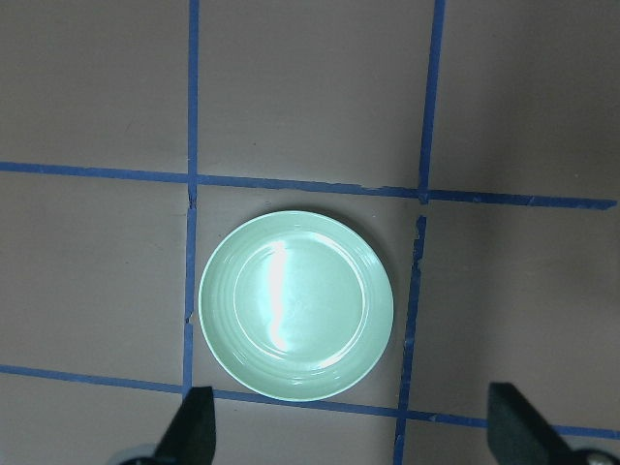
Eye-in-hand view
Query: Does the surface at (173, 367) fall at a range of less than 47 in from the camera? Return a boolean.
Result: True
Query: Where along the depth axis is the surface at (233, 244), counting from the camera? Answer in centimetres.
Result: About 47.1 cm.
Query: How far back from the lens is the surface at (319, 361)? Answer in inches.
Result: About 19.3 in.
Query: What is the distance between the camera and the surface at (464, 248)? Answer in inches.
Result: About 18.2 in.
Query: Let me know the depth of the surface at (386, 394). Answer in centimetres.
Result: About 49.3 cm.
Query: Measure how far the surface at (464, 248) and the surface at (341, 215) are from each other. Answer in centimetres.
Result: About 13.1 cm.
